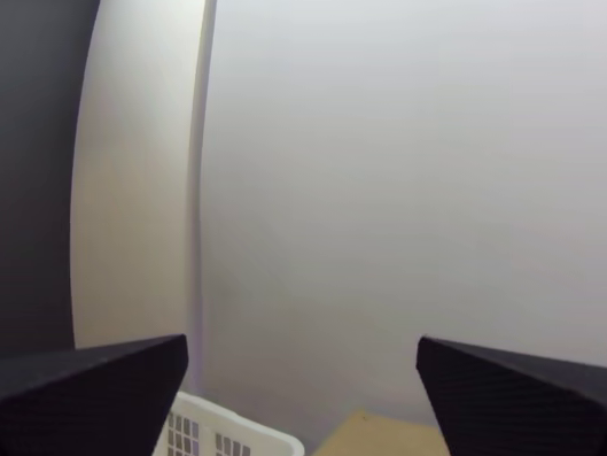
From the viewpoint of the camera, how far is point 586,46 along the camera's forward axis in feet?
1.587

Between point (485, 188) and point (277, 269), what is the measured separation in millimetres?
414

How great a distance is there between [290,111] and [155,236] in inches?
17.38

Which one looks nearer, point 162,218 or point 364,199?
point 364,199

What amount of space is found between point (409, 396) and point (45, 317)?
41.40 inches

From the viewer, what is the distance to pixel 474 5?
0.574m

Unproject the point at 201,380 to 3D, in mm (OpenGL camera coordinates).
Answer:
(-244, -362, -873)

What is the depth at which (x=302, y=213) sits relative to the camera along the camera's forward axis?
0.740 meters

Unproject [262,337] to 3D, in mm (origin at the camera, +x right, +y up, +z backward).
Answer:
(-85, -223, -787)

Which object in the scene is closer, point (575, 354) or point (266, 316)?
point (575, 354)

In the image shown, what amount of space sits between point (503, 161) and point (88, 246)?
3.549ft

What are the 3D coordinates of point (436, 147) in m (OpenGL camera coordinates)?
(0.220, 0.135, -0.623)

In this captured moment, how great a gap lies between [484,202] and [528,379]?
58.8 cm

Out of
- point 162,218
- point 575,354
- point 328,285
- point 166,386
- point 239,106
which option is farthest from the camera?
point 162,218

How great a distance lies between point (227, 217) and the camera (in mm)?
823

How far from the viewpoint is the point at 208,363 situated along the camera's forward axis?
33.86 inches

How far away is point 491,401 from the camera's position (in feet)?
0.228

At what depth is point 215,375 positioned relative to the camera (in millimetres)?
852

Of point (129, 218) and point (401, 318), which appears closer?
point (401, 318)

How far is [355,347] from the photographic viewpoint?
69.2 centimetres

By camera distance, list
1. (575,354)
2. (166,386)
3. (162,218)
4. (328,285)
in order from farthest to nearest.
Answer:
(162,218), (328,285), (575,354), (166,386)

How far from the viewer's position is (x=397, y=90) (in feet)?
2.134

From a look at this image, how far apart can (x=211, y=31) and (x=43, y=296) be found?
89.9cm
